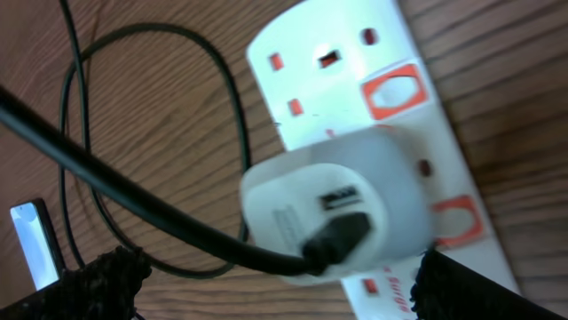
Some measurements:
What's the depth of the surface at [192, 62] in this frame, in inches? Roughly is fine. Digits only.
7

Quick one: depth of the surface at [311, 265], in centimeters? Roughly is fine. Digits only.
7

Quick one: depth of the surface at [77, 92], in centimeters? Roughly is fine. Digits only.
25

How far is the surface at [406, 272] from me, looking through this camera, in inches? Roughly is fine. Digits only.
5

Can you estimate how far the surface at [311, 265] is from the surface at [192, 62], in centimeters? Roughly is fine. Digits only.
16

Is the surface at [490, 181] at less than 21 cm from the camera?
Yep

